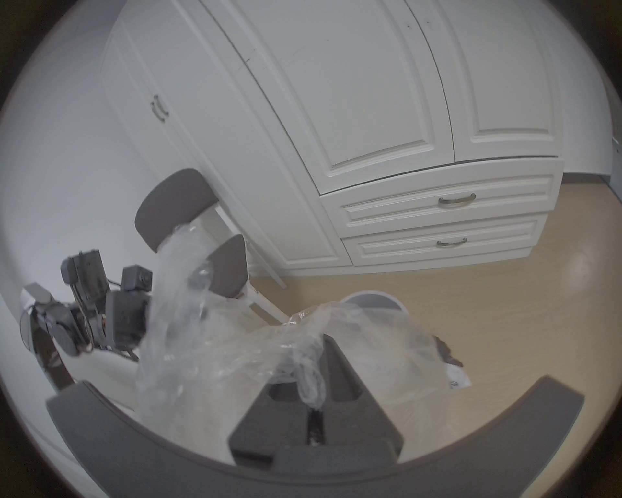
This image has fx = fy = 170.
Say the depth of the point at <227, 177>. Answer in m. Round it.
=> About 0.57 m
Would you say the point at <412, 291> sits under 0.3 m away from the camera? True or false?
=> False
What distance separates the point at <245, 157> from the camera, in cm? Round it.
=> About 49 cm
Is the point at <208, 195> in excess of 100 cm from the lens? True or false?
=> False
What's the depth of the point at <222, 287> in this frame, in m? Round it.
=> About 0.42 m
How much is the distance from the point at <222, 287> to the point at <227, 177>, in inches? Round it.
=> About 16 in
